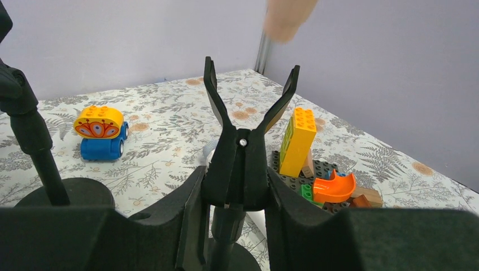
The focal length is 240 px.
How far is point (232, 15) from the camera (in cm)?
70.4
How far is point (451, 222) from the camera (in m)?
0.03
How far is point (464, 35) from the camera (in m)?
0.48
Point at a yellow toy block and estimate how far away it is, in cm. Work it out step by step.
Pixel: (99, 122)
Edges: (98, 106), (98, 138)
Span in the image = 138 − 106 = 32 px
Actual span ≈ 4.7 cm
Distance from the camera = focal length × actual span ÷ span in the image = 240 × 4.7 ÷ 32 = 35.2 cm
